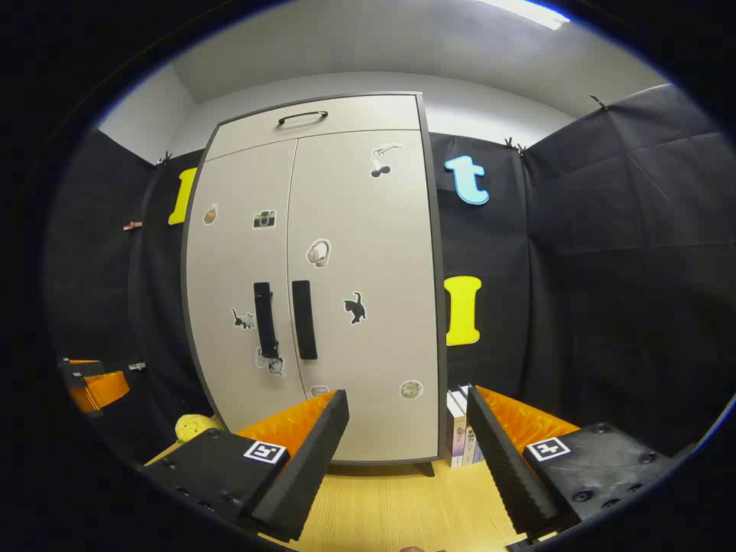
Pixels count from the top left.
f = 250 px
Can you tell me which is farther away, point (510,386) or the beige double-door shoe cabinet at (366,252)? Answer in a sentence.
The more distant is point (510,386).
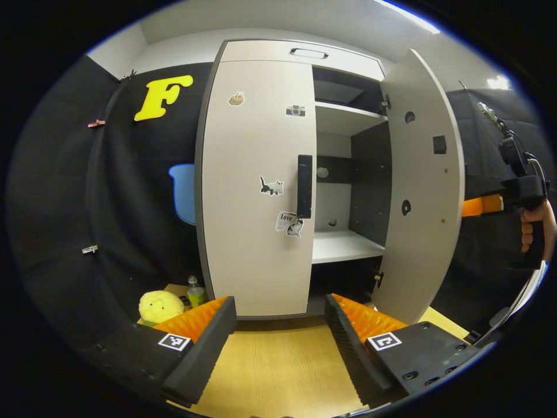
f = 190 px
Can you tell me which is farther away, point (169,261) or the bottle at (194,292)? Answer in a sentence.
The more distant is point (169,261).
